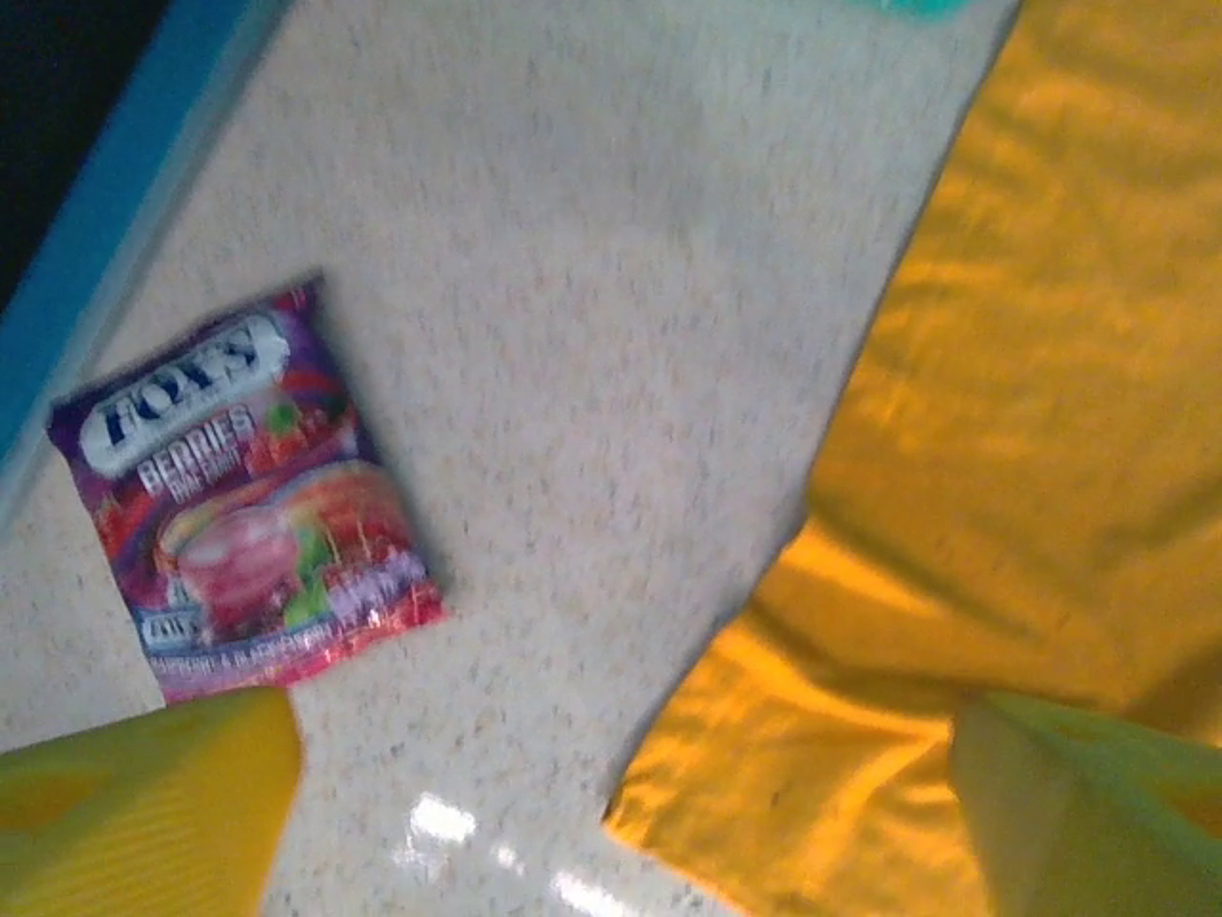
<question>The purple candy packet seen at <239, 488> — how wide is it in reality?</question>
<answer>approx. 11.6 cm</answer>
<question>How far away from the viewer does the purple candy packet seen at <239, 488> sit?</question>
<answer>approx. 28.6 cm</answer>
